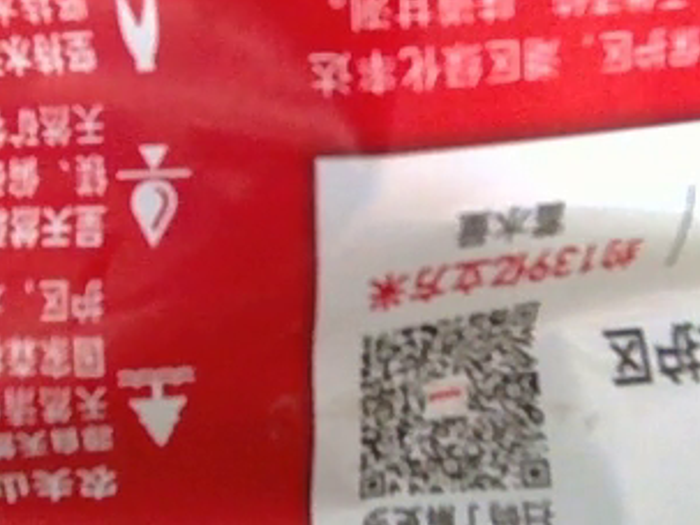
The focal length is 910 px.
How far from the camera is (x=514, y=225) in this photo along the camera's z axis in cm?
5.3

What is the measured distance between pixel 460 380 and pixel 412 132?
1.5 cm

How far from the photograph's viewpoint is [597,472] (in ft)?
0.184

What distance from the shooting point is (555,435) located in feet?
0.183

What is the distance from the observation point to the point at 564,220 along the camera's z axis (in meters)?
0.054

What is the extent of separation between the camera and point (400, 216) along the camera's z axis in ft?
0.170

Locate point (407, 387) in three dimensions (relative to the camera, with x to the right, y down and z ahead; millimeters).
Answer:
(3, 7, 54)

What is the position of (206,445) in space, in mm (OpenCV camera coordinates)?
(-8, 10, 53)

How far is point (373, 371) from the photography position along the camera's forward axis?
0.054 meters

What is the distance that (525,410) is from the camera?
0.055 m

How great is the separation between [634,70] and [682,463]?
23mm

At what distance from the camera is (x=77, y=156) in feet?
0.164

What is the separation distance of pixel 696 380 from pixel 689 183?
12 mm

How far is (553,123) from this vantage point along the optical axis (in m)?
0.053

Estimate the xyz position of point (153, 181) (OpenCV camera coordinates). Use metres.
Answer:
(-0.011, -0.005, 0.051)

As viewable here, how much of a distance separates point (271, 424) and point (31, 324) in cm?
1.5
